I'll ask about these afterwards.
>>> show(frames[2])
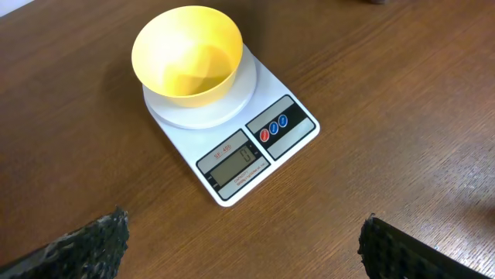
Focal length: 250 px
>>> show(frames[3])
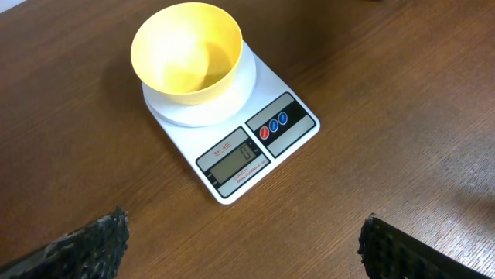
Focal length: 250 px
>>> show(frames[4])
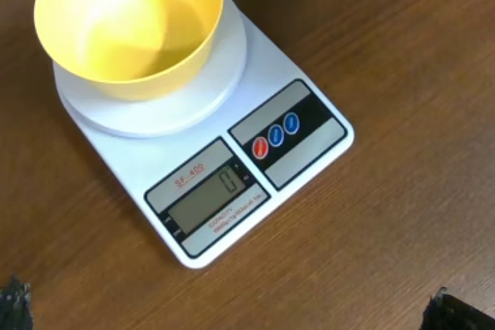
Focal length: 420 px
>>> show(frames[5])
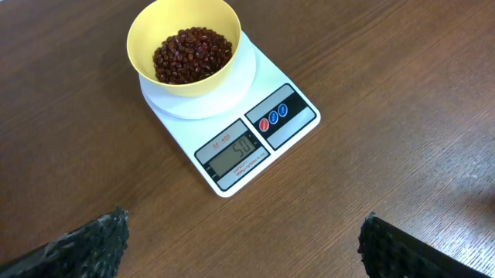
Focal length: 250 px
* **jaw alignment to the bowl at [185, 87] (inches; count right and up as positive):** (-2.3, 0.4)
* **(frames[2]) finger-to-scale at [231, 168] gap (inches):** 7.6
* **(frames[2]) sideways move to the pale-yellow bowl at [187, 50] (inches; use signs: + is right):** -3.0
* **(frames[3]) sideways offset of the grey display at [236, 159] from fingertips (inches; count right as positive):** -0.5
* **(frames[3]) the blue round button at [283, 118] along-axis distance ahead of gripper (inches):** 8.4
